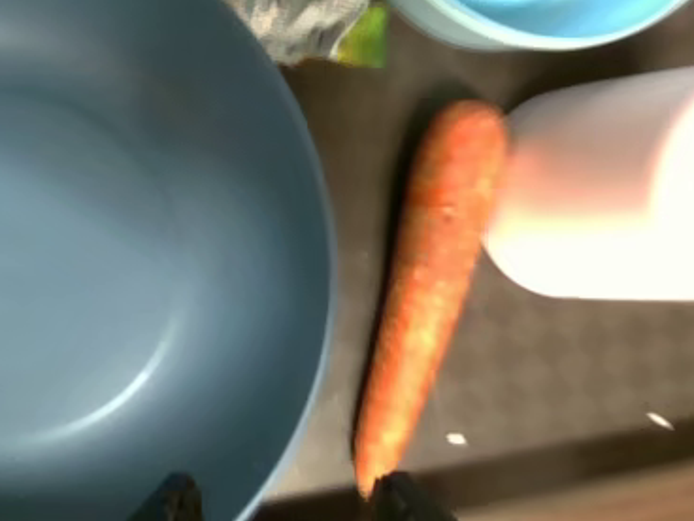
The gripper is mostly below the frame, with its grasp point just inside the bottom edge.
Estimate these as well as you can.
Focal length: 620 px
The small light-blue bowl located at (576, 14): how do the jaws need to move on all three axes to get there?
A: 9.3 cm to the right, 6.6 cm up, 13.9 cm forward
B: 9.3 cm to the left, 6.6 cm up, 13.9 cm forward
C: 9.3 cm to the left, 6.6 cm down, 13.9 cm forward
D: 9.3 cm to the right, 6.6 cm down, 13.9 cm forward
A
